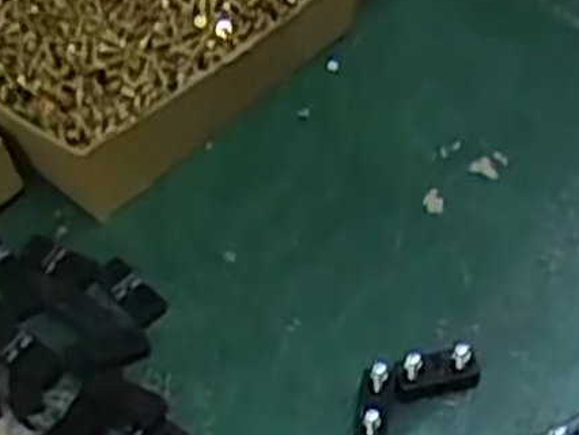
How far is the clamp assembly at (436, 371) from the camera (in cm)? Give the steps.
Edges: (393, 380), (478, 363)
Physical size ~ 5.2 cm
Size in the image = sqrt((478 - 393)**2 + (380 - 363)**2) = 87 px
Focal length ~ 1050 px
Depth = focal length * physical size / size in the image = 1050 * 5.2 / 87 = 62.8 cm
